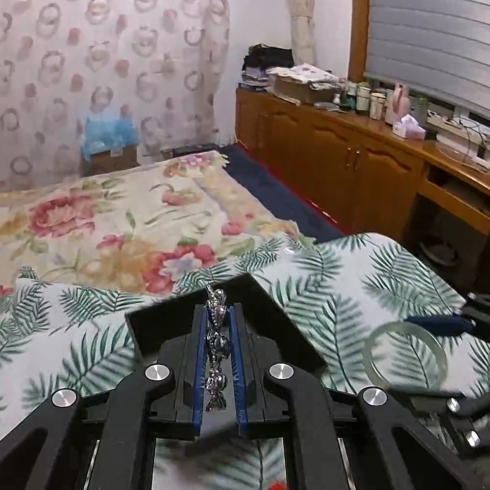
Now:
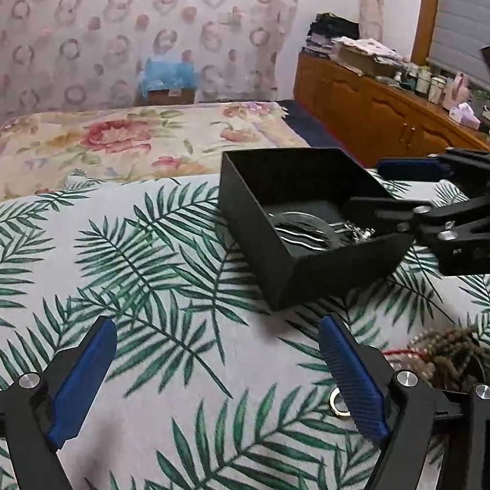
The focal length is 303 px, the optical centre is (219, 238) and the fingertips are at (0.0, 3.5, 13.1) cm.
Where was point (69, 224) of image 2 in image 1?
[13, 382]
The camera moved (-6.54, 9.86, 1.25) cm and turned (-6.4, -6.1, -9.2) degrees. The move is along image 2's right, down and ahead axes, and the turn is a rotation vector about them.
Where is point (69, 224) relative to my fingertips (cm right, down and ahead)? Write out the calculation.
Match in image 1: (13, 382)
Lens distortion: too large to triangulate
Estimated depth ~ 25.0 cm
Right of the camera ~ -13.5 cm
Down from the camera ~ -1.3 cm
From the fingertips = (right, down, depth) - fingertips = (-13.5, -1.3, 25.0) - (0.0, 3.5, 13.1) = (-13.5, -4.8, 11.9) cm
Between the fingers? no
